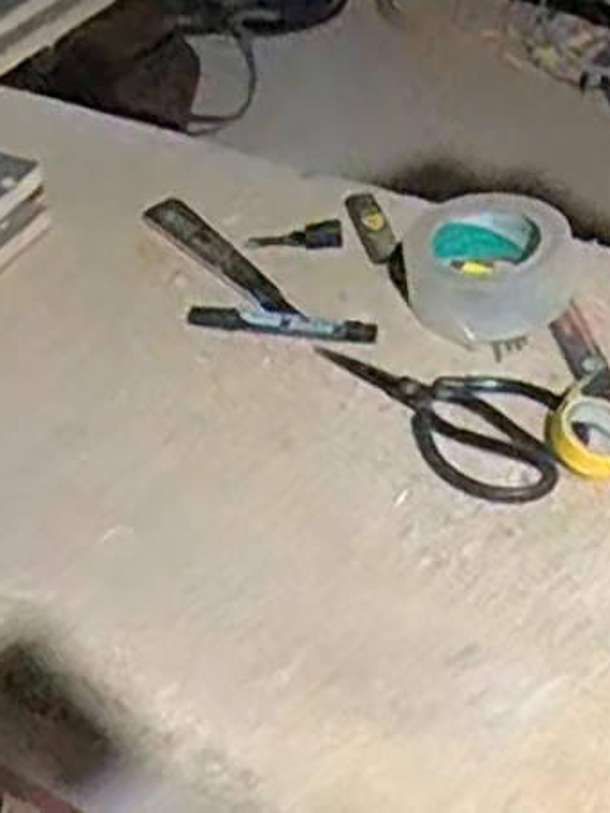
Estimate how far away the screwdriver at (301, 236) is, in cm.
95.8
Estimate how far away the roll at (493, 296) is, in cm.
89.7
